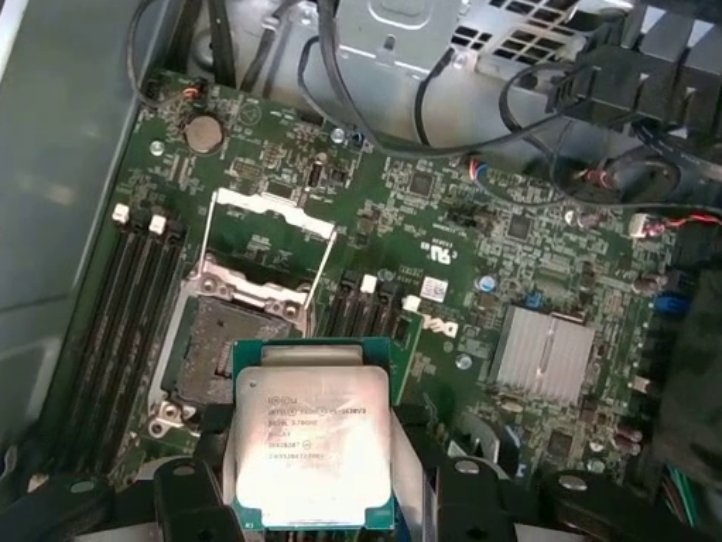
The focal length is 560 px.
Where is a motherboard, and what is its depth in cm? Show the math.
Location: (255, 224)
Edges: (89, 262), (631, 419)
Apparent span = √((631 - 89)² + (419 - 262)²) = 564 px
Real span ≈ 30.6 cm
Distance from the camera = focal length · real span / apparent span = 560 · 30.6 / 564 = 30.4 cm
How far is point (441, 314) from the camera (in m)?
0.304
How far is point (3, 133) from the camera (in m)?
0.195
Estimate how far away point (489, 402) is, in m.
0.300
